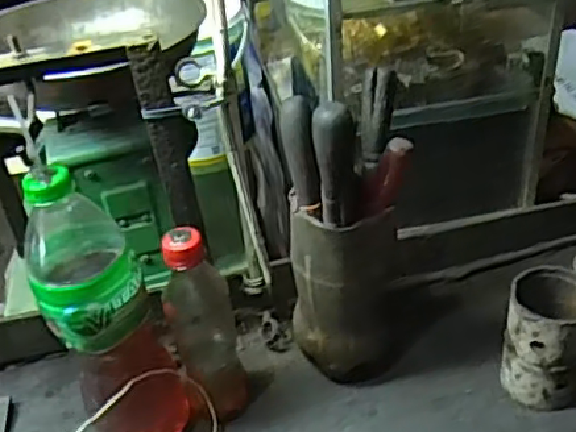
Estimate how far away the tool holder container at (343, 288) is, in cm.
64.0
